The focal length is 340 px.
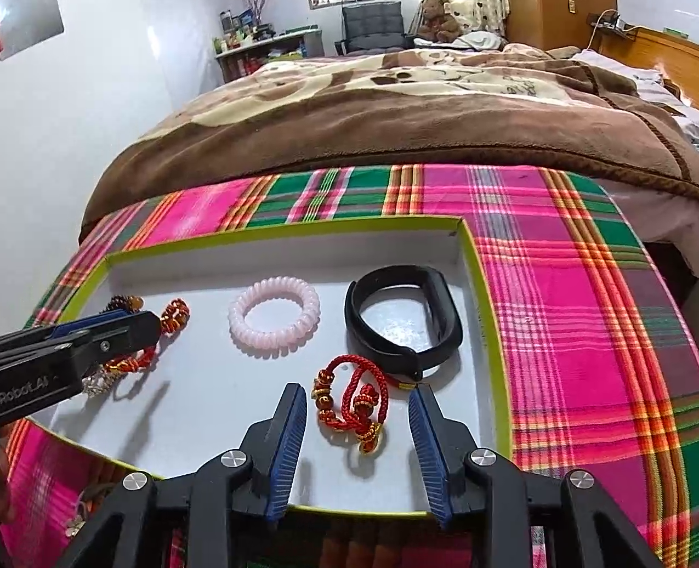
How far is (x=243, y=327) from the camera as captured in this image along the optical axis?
182 millimetres

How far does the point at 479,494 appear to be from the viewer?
0.065 metres

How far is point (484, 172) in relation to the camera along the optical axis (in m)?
0.281

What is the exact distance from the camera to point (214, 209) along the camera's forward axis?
30.8 cm

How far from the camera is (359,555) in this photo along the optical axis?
97mm

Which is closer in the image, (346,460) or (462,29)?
(346,460)

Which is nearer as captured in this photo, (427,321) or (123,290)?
(427,321)

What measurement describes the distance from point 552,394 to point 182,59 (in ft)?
8.315

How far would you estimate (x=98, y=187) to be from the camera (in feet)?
2.246

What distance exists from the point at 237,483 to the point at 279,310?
0.131 metres

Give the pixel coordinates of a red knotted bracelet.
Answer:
(355, 408)

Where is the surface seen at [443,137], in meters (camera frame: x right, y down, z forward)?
(0.168, -0.267, 0.553)

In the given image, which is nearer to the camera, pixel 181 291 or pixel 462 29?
pixel 181 291

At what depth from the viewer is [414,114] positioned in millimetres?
609

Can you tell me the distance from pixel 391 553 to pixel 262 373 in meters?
0.107

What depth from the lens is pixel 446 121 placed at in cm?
57.1

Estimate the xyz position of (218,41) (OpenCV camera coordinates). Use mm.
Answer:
(-1017, -1916, 1983)

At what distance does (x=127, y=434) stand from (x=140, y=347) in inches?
2.14
